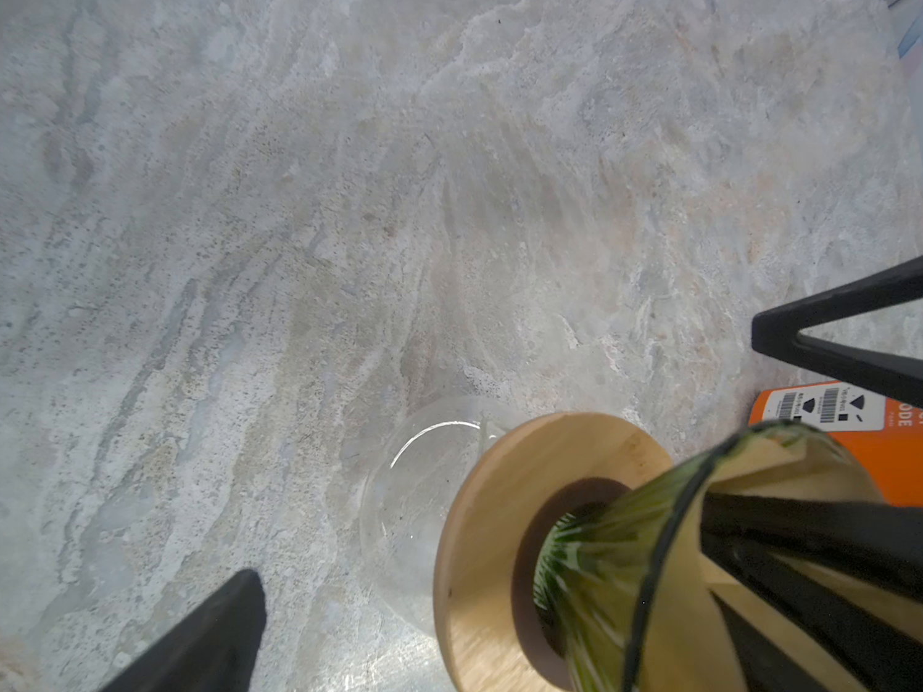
Query: Is the separation between the orange pack and the tool tip below 40 cm?
Result: yep
